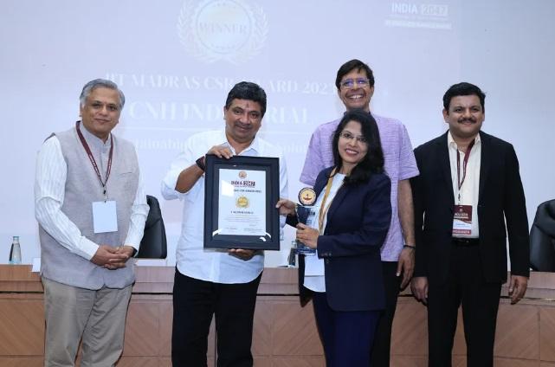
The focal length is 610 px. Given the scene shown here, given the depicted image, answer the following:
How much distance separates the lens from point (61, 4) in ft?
15.1

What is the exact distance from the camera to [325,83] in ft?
15.9

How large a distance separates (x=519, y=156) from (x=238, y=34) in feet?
8.44

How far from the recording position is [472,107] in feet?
9.49

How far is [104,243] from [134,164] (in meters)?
0.38

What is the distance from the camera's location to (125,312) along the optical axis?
2646 millimetres

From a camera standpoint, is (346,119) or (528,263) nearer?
(346,119)

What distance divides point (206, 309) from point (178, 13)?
2877 millimetres

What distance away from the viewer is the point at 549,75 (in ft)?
17.0

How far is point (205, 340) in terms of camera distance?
2529 millimetres

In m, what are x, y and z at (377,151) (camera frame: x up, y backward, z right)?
(0.12, -2.37, 0.39)

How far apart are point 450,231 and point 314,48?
98.0 inches

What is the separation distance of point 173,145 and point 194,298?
2.38 meters

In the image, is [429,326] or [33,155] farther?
[33,155]

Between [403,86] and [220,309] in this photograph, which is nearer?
[220,309]

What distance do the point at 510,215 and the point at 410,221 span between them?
0.50m

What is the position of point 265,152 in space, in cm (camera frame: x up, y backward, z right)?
(13, -266, -5)

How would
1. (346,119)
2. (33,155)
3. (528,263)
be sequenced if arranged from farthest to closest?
(33,155), (528,263), (346,119)

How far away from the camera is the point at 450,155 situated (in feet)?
9.57

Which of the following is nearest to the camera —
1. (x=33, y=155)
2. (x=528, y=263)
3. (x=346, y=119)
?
(x=346, y=119)

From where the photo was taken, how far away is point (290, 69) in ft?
15.8

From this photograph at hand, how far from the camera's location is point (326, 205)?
2387 millimetres

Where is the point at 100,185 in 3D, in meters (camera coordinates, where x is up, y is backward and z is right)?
(-0.01, -2.53, -0.74)
